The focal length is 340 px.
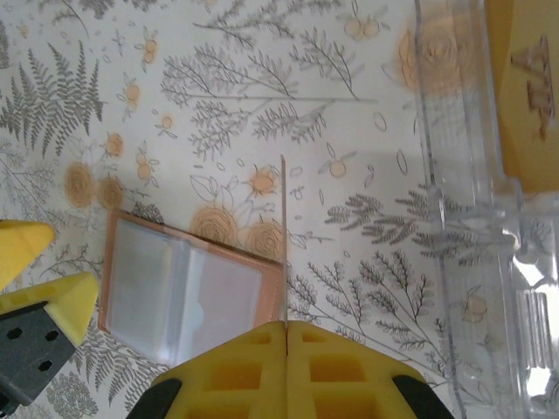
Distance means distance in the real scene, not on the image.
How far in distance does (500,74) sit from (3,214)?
439mm

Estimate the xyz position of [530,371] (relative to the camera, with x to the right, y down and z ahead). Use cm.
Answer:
(11.8, 7.7, 16.0)

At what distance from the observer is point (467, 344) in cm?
17.1

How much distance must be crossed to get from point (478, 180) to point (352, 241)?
0.070 m

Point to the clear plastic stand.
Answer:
(454,175)

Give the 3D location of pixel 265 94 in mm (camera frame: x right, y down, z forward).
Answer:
(-11, -71, 211)

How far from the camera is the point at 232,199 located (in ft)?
0.743

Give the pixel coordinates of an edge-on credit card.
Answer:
[284,236]

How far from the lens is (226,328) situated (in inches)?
8.86

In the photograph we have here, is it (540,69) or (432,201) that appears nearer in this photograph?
(540,69)

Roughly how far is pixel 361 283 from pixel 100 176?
0.743 ft

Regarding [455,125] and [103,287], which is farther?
[103,287]

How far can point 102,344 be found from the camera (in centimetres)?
29.5

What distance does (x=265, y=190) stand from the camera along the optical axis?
0.215 metres

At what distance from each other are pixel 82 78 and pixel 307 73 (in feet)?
0.671

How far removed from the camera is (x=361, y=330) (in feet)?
0.638

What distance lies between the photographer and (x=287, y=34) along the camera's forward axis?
0.202m

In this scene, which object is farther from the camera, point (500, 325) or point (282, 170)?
point (282, 170)

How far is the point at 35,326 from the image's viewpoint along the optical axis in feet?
0.564
